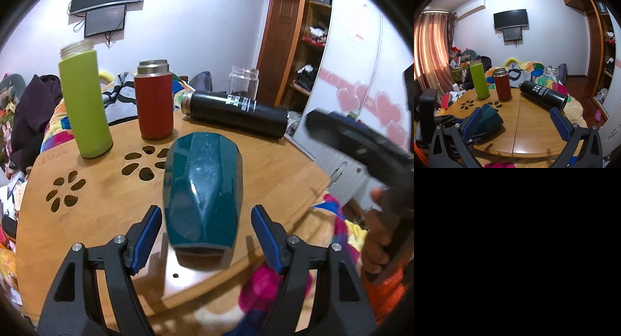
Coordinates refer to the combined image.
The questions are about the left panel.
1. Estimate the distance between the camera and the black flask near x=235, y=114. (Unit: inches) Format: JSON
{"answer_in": 11.0}
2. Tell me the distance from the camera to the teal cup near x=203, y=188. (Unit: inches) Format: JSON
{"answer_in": 4.1}
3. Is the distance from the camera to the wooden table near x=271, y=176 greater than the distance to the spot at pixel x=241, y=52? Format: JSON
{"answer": false}
